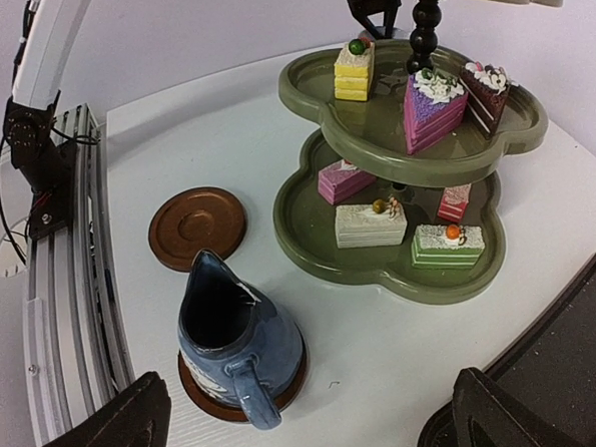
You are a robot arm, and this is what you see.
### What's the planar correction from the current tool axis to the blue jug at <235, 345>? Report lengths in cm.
Shift 4.3cm to the left and 6.0cm down.

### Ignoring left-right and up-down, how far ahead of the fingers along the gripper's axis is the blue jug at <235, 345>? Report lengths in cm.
7.6cm.

